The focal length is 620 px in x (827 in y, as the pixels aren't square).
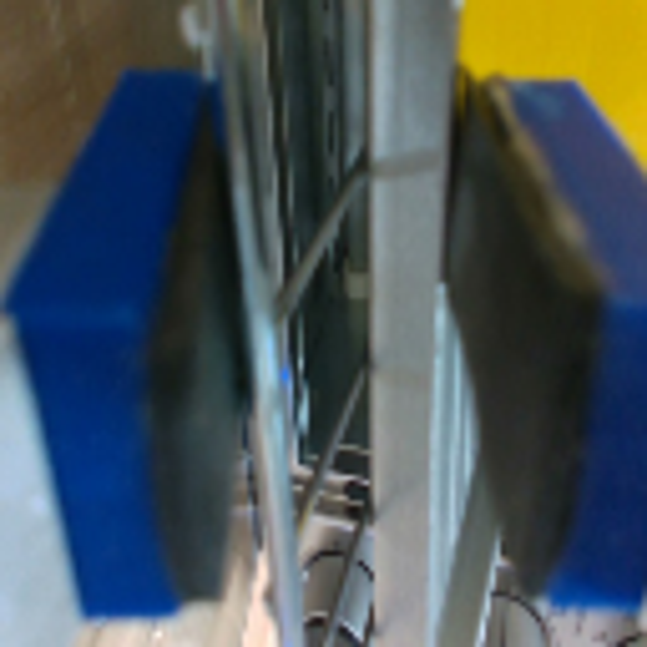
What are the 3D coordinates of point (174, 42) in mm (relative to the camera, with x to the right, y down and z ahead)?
(-50, -70, 209)

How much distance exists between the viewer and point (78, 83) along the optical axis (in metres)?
0.161

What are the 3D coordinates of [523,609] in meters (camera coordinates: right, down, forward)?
(0.079, 0.086, 0.252)

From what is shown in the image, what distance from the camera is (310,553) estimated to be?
0.271 meters

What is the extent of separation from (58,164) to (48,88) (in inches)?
0.53

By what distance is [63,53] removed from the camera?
15.5cm

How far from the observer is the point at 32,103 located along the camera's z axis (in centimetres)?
14.7

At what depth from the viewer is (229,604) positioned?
0.272 m

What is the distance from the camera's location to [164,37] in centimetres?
20.3

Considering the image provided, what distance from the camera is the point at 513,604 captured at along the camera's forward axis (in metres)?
0.252

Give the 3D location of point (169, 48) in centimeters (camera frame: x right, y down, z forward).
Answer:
(-5.1, -6.7, 20.6)

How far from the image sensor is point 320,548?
0.269 m

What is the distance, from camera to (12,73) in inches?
5.53
